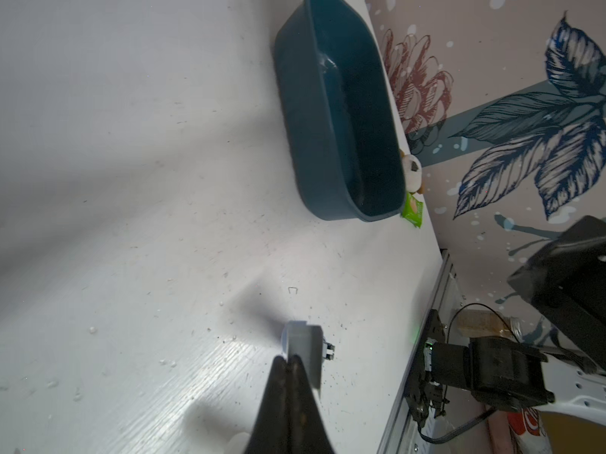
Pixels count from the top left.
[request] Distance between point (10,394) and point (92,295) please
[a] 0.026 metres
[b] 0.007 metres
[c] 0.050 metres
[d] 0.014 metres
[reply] c
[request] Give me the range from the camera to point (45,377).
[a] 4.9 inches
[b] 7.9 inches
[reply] a
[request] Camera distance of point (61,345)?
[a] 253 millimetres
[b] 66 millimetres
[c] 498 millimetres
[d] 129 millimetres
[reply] d
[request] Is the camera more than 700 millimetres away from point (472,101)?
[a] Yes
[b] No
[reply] b
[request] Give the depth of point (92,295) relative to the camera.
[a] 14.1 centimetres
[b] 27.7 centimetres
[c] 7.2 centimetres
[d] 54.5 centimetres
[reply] a
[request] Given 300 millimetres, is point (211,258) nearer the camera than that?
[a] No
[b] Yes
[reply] b
